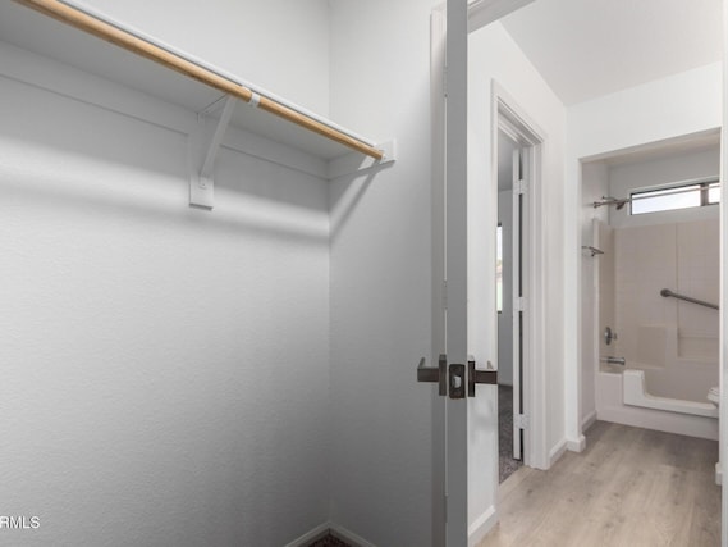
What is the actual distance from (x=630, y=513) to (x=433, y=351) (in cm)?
151

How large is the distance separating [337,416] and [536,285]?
4.78 feet

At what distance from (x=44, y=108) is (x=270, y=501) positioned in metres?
1.50

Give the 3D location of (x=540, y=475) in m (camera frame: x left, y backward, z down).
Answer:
(-1.05, -2.12, 1.20)

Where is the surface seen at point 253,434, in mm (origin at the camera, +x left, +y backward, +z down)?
(427, -1362, 624)

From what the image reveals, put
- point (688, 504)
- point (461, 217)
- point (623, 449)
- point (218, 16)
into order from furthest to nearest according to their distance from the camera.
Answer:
point (623, 449)
point (688, 504)
point (218, 16)
point (461, 217)

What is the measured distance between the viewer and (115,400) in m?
1.03

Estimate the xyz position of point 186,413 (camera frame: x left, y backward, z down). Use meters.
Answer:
(0.60, -1.18, 0.47)

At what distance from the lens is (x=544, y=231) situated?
2.24 metres

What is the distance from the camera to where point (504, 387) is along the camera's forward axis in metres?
3.88

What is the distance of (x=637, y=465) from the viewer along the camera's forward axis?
2.26 meters

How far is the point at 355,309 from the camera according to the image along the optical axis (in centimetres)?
156

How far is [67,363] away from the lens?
3.12ft

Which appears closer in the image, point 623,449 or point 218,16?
point 218,16

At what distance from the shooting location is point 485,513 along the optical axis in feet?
4.53

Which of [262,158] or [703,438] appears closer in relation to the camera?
[262,158]

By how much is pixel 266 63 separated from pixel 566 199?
2.26 meters

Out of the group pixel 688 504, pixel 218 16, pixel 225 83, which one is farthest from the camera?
pixel 688 504

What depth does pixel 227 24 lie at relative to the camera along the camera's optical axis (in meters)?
1.31

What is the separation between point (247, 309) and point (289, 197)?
502 mm

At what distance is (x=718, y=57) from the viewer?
209cm

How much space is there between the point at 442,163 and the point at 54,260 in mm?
1232

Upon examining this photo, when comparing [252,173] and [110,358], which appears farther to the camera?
[252,173]
